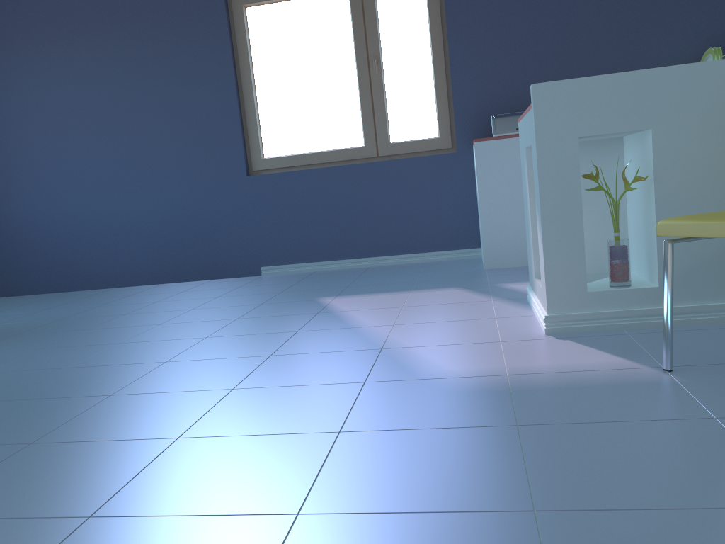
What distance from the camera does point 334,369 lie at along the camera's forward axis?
191 centimetres

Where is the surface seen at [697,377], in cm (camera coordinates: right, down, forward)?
(80, 25, 151)

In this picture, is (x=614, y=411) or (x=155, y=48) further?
(x=155, y=48)

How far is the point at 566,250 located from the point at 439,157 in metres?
2.29

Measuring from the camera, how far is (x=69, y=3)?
4459 millimetres

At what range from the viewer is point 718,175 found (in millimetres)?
1911

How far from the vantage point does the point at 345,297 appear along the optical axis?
3.19 metres

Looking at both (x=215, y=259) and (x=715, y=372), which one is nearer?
(x=715, y=372)

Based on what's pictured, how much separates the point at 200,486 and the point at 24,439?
2.14 feet

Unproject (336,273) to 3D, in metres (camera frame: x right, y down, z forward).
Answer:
(-0.17, 0.01, 4.22)

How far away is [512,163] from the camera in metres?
3.54

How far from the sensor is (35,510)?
46.3 inches

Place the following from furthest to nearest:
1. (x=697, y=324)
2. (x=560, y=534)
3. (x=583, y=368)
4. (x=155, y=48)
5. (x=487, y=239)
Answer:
(x=155, y=48) > (x=487, y=239) > (x=697, y=324) > (x=583, y=368) > (x=560, y=534)

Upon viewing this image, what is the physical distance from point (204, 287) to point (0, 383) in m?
2.03

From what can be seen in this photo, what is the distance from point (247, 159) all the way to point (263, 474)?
351 cm

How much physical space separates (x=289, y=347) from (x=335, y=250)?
219 cm

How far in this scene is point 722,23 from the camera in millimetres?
3802

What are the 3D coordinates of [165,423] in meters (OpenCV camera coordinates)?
(-0.50, 0.38, 1.58)

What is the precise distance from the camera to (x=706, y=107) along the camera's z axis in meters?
1.89

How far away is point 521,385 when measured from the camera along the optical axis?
158 centimetres

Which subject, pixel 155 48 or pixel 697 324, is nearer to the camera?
pixel 697 324

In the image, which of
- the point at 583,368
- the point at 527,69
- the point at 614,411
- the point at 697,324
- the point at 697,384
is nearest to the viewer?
the point at 614,411

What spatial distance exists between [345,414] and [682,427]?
73cm
